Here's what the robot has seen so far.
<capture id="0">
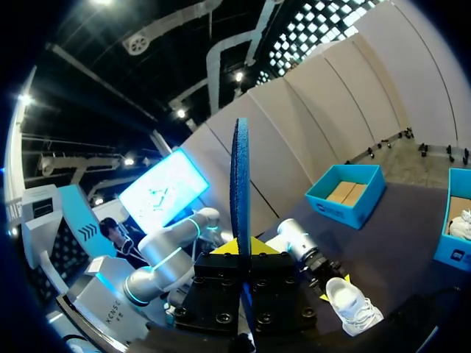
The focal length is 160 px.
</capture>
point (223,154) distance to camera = 2.0 m
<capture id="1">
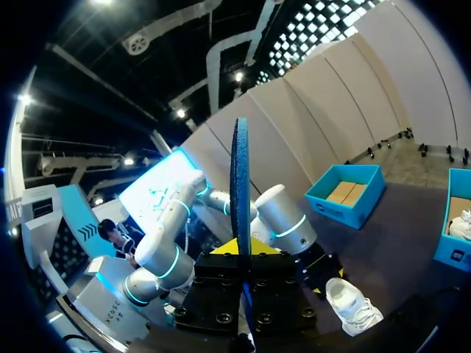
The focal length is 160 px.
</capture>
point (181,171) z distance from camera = 1.8 m
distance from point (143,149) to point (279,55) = 5.7 m
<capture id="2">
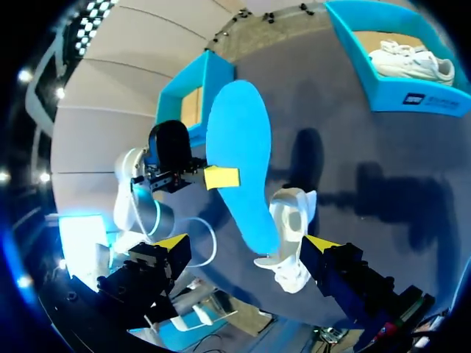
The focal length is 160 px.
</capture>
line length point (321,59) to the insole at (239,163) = 0.4 m
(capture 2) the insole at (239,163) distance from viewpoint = 0.2 m
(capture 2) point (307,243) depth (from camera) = 0.1 m
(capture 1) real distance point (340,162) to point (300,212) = 2.5 m
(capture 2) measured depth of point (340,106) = 0.3 m
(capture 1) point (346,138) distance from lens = 2.1 m
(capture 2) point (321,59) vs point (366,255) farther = point (321,59)
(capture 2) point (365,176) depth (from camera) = 0.3 m
